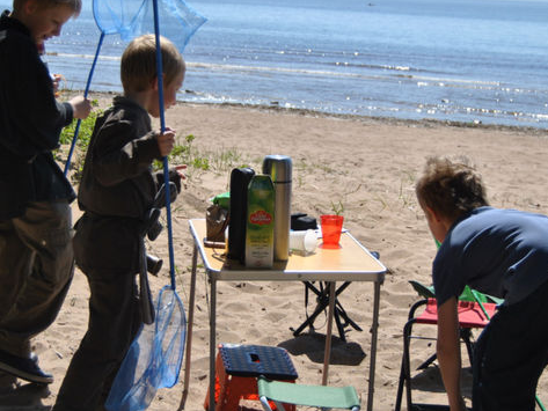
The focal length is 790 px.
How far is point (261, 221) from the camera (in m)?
3.152
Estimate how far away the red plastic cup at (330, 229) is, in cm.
364.8
